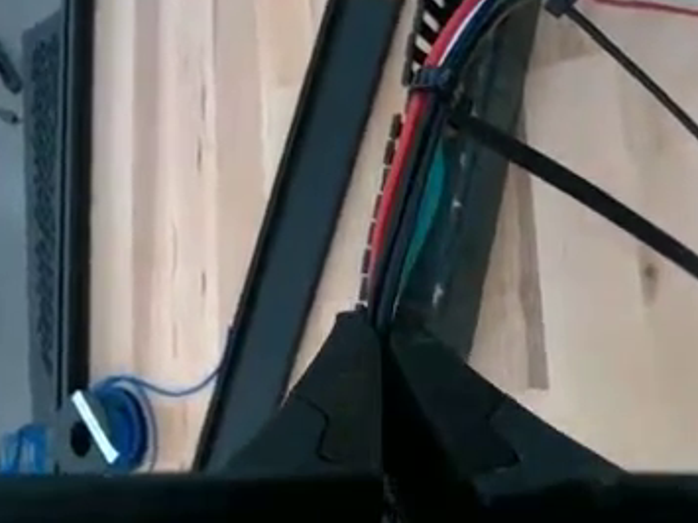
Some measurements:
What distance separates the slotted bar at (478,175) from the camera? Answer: 309 mm.
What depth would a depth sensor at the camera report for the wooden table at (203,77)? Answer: 465 mm.
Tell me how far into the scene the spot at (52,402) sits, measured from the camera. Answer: 518 mm.
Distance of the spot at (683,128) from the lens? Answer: 298 mm.
